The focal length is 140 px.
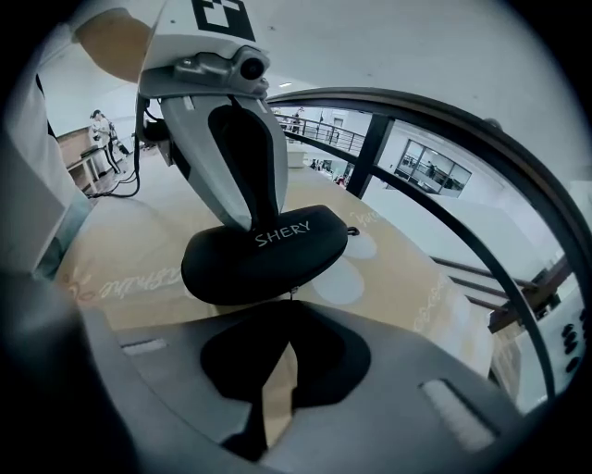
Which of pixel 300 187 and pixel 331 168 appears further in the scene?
pixel 331 168

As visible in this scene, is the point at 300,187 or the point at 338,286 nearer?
the point at 338,286

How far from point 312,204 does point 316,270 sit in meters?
0.16

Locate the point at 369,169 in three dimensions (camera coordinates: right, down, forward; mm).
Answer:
(238, -197, 386)

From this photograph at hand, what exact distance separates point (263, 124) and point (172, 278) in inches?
6.45

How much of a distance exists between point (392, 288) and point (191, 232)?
10.01 inches

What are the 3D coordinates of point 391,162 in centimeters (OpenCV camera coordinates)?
(391.0, -280.0, 455.9)

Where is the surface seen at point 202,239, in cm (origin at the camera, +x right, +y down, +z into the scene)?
(-6.7, 0.5, 9.2)

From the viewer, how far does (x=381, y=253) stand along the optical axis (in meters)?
0.18

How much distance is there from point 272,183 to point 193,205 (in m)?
0.17

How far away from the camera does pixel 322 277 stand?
14.1 cm

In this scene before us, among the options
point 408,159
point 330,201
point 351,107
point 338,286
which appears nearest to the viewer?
point 338,286

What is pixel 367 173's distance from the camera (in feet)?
1.29

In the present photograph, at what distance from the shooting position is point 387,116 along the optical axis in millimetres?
277

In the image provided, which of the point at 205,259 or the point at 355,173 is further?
the point at 355,173

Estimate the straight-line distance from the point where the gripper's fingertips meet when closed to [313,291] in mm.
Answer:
33

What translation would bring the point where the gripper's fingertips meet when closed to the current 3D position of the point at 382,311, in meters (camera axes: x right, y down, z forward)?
(0.097, 0.027, 0.010)

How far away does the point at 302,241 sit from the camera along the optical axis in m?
0.10

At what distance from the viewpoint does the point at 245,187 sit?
82 millimetres

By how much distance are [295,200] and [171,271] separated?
209 mm

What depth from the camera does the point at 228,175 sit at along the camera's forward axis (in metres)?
0.07

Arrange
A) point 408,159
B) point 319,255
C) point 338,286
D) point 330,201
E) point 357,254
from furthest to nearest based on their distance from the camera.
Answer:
point 408,159, point 330,201, point 357,254, point 338,286, point 319,255

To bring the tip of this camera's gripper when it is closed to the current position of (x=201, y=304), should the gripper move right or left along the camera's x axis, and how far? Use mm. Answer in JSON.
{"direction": "left", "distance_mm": 73}

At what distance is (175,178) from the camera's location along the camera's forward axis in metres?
0.26

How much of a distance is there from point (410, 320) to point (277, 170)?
7.77 inches

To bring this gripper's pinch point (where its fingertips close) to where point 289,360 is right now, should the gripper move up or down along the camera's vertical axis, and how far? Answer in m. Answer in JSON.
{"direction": "down", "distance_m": 0.041}

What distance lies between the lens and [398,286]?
14.0cm
